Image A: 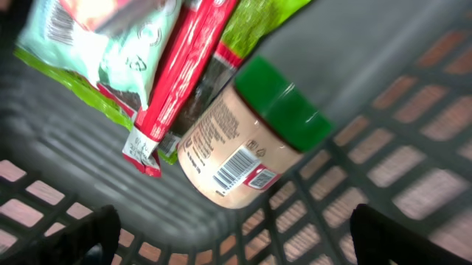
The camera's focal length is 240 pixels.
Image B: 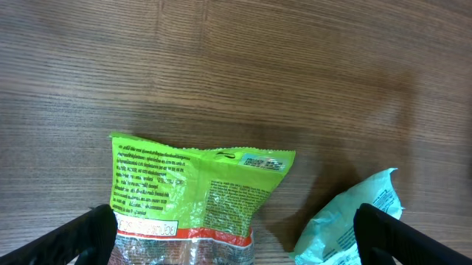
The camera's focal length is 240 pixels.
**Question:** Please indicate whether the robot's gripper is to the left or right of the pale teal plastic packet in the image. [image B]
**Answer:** left

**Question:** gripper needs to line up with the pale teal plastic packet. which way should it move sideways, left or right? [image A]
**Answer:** left

